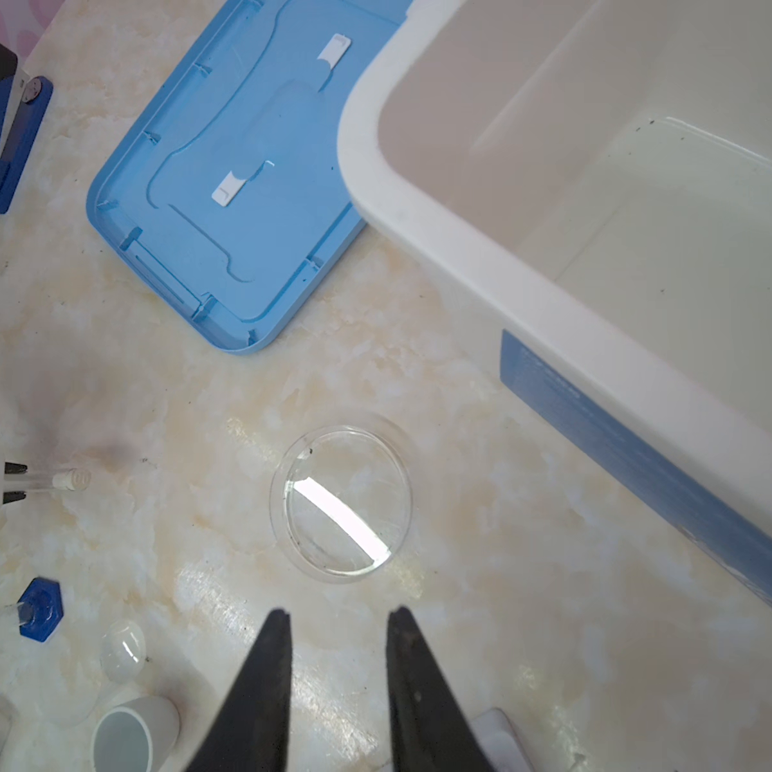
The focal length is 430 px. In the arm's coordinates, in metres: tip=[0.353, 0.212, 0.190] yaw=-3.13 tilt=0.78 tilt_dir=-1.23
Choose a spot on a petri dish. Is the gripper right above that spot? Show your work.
Petri dish: at (342, 500)
Going straight down, the gripper lands at: (421, 553)
Gap right in the picture ≈ -0.049 m
Gap up in the picture ≈ 0.031 m
Picture right, in the arm's axes = (cos(yaw), sin(yaw)) = (cos(-3.13), sin(-3.13)) = (-1.000, -0.012)
Picture up, in the arm's axes = (-sin(yaw), cos(yaw)) = (0.012, -1.000)
Move = gap right × picture right + gap up × picture up = -0.049 × (-1.000, -0.012) + 0.031 × (0.012, -1.000) = (0.049, -0.030) m
Goal = tip + move = (0.353, 0.212) + (0.049, -0.030) = (0.402, 0.182) m
Length of the move = √(0.049² + (-0.030)²) = 0.057 m
Lined up (within 0.02 m)? 0.057 ≥ 0.02, so no
